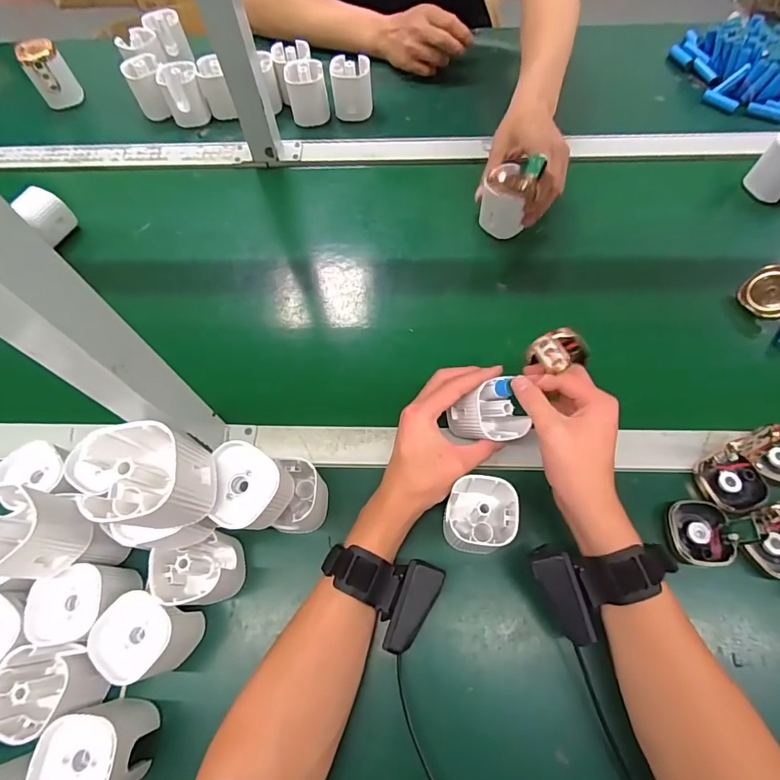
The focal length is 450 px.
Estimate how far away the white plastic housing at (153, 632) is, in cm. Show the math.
Edges: (87, 638), (202, 638)
Real size: about 9.1 cm
Size in the image = 202 - 87 = 115 px
Distance from the camera = focal length * real size / size in the image = 450 * 9.1 / 115 = 35.6 cm
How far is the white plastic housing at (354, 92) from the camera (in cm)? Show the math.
Edges: (343, 54), (348, 122)
Real size: about 9.9 cm
Size in the image = sqrt((348 - 343)^2 + (122 - 54)^2) = 68 px
Distance from the camera = focal length * real size / size in the image = 450 * 9.9 / 68 = 65.5 cm
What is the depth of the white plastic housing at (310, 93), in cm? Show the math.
Edges: (300, 58), (313, 127)
Real size: about 10.1 cm
Size in the image = sqrt((313 - 300)^2 + (127 - 58)^2) = 70 px
Distance from the camera = focal length * real size / size in the image = 450 * 10.1 / 70 = 64.9 cm
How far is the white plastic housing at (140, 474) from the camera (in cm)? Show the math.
Edges: (65, 474), (216, 474)
Real size: about 9.3 cm
Size in the image = 216 - 65 = 151 px
Distance from the camera = focal length * real size / size in the image = 450 * 9.3 / 151 = 27.7 cm
